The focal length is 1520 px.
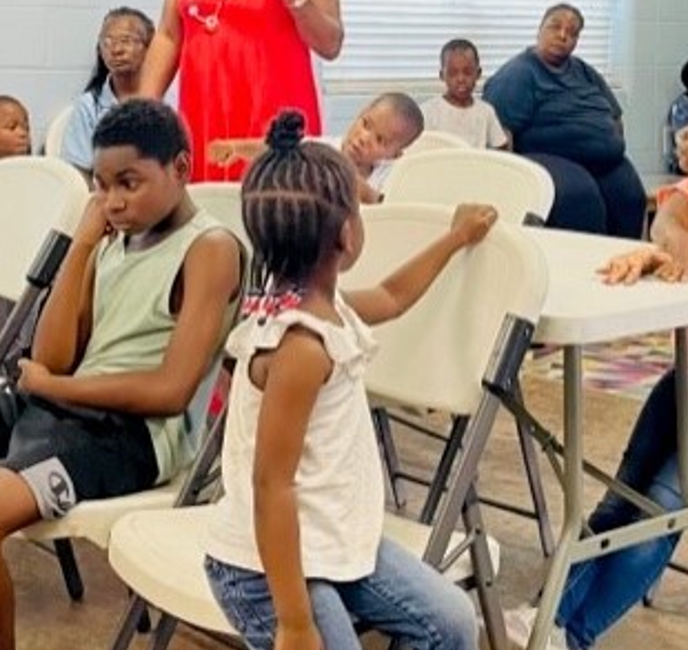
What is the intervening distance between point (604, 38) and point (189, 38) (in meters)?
4.27

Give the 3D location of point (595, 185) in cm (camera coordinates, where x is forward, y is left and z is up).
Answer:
(594, -97, 54)

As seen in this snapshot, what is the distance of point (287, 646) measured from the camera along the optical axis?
1.61 metres

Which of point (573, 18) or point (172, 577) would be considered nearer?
point (172, 577)

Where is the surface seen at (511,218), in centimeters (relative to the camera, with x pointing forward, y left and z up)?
(299, -33, 21)

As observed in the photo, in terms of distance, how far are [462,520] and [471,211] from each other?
16.4 inches

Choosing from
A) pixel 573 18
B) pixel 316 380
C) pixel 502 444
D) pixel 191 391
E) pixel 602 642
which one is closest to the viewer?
pixel 316 380

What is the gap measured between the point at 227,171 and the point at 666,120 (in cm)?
460

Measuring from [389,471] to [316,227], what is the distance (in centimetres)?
170

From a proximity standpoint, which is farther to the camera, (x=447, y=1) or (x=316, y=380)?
(x=447, y=1)

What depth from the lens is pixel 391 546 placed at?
5.90ft

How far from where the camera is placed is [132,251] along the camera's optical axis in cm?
223

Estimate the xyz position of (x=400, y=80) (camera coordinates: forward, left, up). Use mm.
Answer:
(6248, -231, 1002)

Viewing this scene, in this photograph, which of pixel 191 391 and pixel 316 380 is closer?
pixel 316 380

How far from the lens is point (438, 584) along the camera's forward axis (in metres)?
1.78

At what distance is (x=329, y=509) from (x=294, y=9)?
1.58 metres

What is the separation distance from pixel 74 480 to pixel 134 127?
0.50m

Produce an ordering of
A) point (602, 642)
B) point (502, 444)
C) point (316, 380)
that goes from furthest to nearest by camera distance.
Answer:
point (502, 444) → point (602, 642) → point (316, 380)

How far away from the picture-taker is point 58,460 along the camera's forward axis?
208 cm

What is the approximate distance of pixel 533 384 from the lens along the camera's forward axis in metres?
4.78

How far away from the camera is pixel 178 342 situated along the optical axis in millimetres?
2107

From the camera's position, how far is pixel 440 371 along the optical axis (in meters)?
2.07

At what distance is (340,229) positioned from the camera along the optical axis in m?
1.66
